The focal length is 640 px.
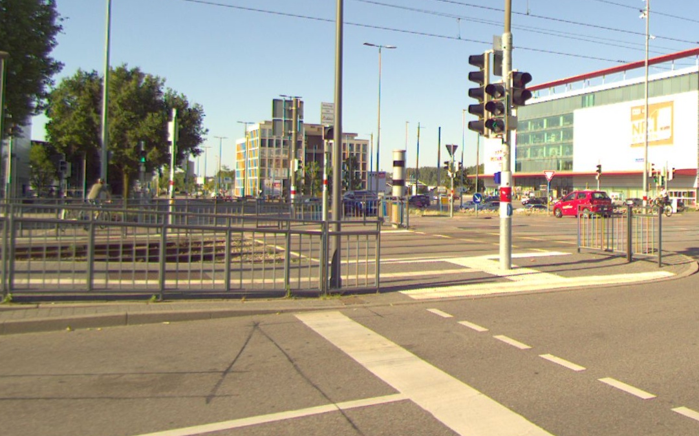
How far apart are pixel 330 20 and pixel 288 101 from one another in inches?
1044

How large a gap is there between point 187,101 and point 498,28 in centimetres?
4693

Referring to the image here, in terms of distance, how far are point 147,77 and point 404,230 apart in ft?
137

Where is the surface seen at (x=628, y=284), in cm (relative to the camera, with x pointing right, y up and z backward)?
(400, -94, -876)

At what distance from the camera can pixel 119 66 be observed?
178 feet

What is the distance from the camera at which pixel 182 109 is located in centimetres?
5279

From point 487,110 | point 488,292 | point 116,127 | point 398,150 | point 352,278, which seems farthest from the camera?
point 116,127

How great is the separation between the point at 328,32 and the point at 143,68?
162 ft

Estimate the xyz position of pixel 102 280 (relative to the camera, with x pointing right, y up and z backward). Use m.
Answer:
(-2.93, -0.71, -8.27)

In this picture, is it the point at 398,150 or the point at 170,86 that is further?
the point at 170,86

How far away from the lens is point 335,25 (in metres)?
8.31

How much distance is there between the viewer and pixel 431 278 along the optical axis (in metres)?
9.11

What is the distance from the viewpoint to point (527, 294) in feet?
26.3

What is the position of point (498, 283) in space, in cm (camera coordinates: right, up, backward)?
(208, -87, -867)

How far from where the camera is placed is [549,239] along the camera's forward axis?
1452 centimetres

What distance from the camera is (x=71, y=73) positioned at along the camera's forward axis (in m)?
52.4

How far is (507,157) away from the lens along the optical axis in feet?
33.6

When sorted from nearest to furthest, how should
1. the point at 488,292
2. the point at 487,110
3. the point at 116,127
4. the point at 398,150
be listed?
the point at 488,292 → the point at 487,110 → the point at 398,150 → the point at 116,127

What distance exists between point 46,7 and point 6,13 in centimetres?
203

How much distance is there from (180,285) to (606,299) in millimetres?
5299

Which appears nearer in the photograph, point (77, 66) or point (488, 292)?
point (488, 292)

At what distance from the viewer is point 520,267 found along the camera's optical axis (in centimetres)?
1007

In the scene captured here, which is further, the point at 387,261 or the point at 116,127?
the point at 116,127
